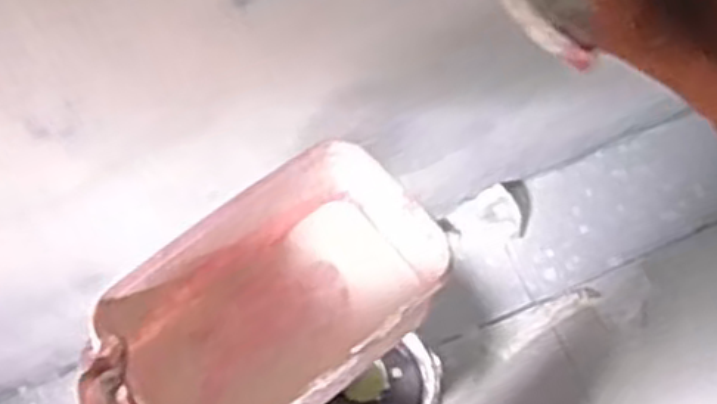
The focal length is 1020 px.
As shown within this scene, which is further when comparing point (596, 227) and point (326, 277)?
point (596, 227)

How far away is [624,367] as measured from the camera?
1527 mm

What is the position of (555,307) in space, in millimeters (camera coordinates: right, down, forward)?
(304, 163, 1586)

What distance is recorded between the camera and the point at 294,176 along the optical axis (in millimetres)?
588

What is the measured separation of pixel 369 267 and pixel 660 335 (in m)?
0.995

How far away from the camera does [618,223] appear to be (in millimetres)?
1640

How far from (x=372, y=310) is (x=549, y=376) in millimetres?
992

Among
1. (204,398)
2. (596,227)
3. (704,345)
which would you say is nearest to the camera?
(204,398)

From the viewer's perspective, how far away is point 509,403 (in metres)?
1.548

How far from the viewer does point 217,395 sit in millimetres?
598

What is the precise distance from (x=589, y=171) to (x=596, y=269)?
159mm

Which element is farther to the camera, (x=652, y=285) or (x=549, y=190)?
(x=549, y=190)

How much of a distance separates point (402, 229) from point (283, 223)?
7.6 centimetres

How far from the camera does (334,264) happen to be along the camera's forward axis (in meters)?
0.628

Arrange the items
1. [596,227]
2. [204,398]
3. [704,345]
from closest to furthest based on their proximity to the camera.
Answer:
[204,398], [704,345], [596,227]

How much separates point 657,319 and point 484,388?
275 mm

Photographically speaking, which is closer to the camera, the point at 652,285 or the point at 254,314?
the point at 254,314

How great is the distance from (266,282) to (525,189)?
1.045 m

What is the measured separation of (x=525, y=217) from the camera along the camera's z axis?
1605mm

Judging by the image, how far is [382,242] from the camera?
0.625 m

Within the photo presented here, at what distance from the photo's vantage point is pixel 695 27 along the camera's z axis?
401 millimetres

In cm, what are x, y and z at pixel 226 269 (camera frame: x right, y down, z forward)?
(-8.0, 4.1, 61.6)

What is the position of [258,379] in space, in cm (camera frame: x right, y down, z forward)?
(-5.9, 10.5, 60.3)
